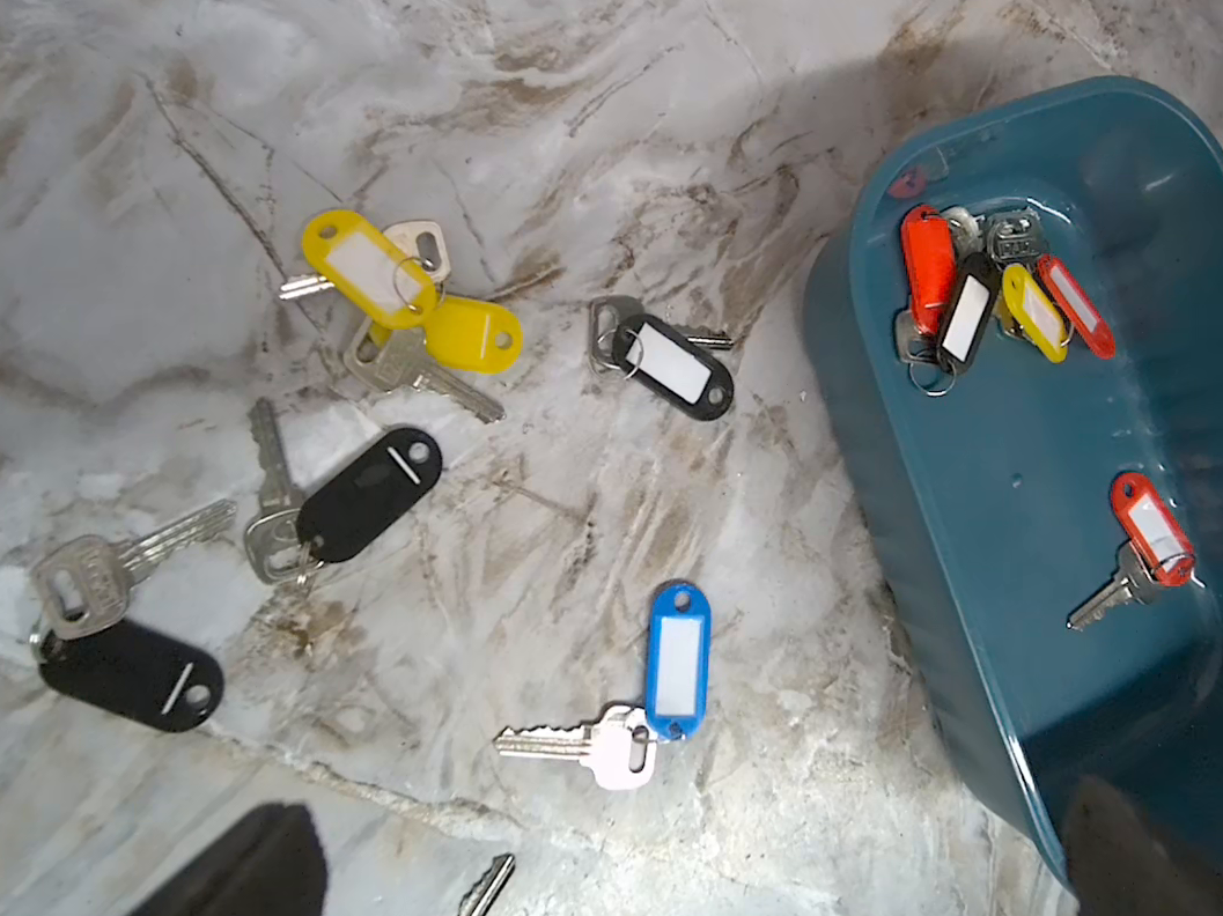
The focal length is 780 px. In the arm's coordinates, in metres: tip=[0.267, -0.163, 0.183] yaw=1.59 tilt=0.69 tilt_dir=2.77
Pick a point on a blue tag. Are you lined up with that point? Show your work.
Blue tag: pixel (680, 607)
Spot straight below the gripper: (539, 648)
Gap right in the image ≈ 0.047 m
Gap up in the image ≈ 0.011 m
Image right, in the arm's axes = (cos(yaw), sin(yaw)) = (cos(1.59), sin(1.59)) = (-0.019, 1.000)
Image up, in the arm's axes = (-sin(yaw), cos(yaw)) = (-1.000, -0.019)
Move = gap right · image right + gap up · image up = 0.047 · (-0.019, 1.000) + 0.011 · (-1.000, -0.019) = (-0.012, 0.047) m
Goal = tip + move = (0.267, -0.163) + (-0.012, 0.047) = (0.255, -0.116) m
Distance to move = √((-0.012)² + 0.047²) = 0.049 m
Lined up (within 0.02 m)? 0.049 ≥ 0.02, so no
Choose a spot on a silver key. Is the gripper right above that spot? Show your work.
Silver key: pixel (611, 747)
Spot straight below the gripper: (539, 648)
Gap right in the image ≈ 0.024 m
Gap up in the image ≈ -0.030 m
Image right, in the arm's axes = (cos(yaw), sin(yaw)) = (cos(1.59), sin(1.59)) = (-0.019, 1.000)
Image up, in the arm's axes = (-sin(yaw), cos(yaw)) = (-1.000, -0.019)
Move = gap right · image right + gap up · image up = 0.024 · (-0.019, 1.000) + (-0.030) · (-1.000, -0.019) = (0.030, 0.025) m
Goal = tip + move = (0.267, -0.163) + (0.030, 0.025) = (0.297, -0.138) m
Distance to move = √(0.030² + 0.025²) = 0.039 m
Lined up (within 0.02 m)? 0.039 ≥ 0.02, so no
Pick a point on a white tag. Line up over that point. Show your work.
White tag: pixel (657, 356)
Spot straight below the gripper: (539, 648)
Gap right in the image ≈ 0.037 m
Gap up in the image ≈ 0.092 m
Image right, in the arm's axes = (cos(yaw), sin(yaw)) = (cos(1.59), sin(1.59)) = (-0.019, 1.000)
Image up, in the arm's axes = (-sin(yaw), cos(yaw)) = (-1.000, -0.019)
Move = gap right · image right + gap up · image up = 0.037 · (-0.019, 1.000) + 0.092 · (-1.000, -0.019) = (-0.093, 0.035) m
Goal = tip + move = (0.267, -0.163) + (-0.093, 0.035) = (0.174, -0.128) m
Distance to move = √((-0.093)² + 0.035²) = 0.099 m
Lined up to begin with (within 0.02 m)? 0.099 ≥ 0.02, so no
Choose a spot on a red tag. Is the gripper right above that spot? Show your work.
Red tag: pixel (1159, 539)
Spot straight below the gripper: (539, 648)
Gap right in the image ≈ 0.251 m
Gap up in the image ≈ 0.032 m
Image right, in the arm's axes = (cos(yaw), sin(yaw)) = (cos(1.59), sin(1.59)) = (-0.019, 1.000)
Image up, in the arm's axes = (-sin(yaw), cos(yaw)) = (-1.000, -0.019)
Move = gap right · image right + gap up · image up = 0.251 · (-0.019, 1.000) + 0.032 · (-1.000, -0.019) = (-0.037, 0.250) m
Goal = tip + move = (0.267, -0.163) + (-0.037, 0.250) = (0.230, 0.087) m
Distance to move = √((-0.037)² + 0.250²) = 0.253 m
Lined up (within 0.02 m)? 0.253 ≥ 0.02, so no
